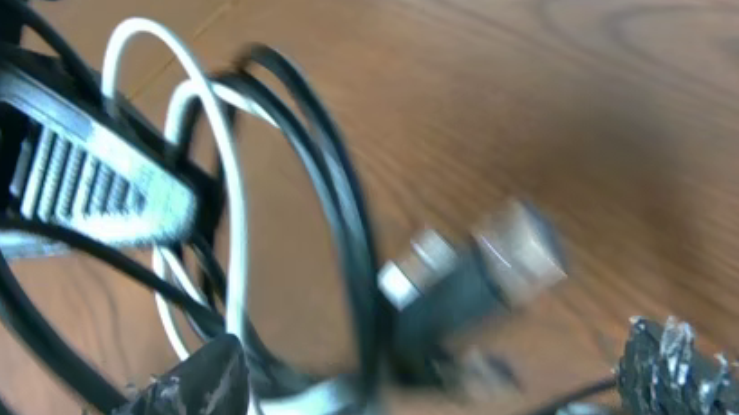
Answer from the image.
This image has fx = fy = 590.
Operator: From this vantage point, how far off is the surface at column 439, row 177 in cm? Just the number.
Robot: 48.1
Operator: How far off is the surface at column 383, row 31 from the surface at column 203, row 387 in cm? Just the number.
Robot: 60.8
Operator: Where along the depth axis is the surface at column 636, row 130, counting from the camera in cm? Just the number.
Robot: 40.7
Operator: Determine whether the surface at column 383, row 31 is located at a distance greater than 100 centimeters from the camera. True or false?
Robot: false
